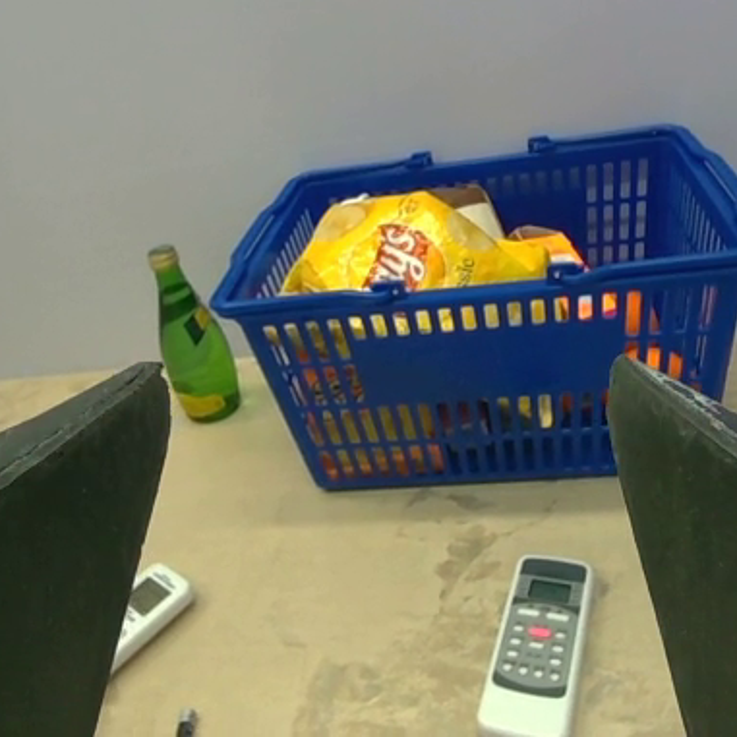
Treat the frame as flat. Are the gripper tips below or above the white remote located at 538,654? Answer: In the frame, the gripper tips are above the white remote located at 538,654.
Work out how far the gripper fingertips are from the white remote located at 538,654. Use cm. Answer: The fingertips are 39.5 centimetres from the white remote located at 538,654.
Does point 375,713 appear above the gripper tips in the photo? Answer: No.
